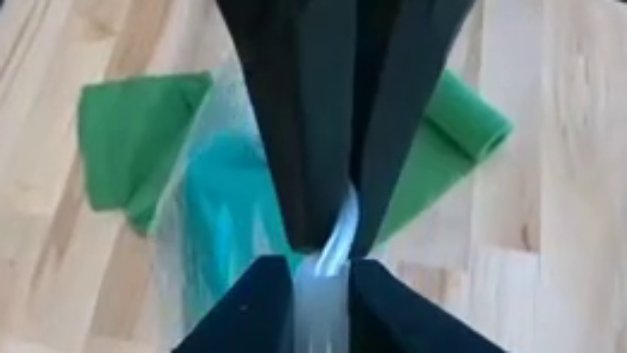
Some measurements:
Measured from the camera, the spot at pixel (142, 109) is 52.8 centimeters away.
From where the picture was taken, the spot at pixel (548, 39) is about 58.1 centimeters away.
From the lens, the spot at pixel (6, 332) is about 45.0 centimeters away.
